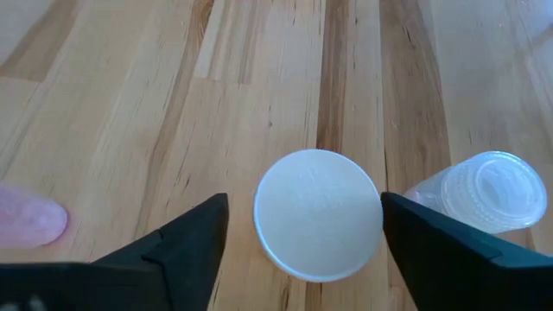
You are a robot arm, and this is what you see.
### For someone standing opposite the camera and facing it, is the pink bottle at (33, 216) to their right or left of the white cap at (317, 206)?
right

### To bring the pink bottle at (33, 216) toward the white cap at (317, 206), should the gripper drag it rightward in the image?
yes

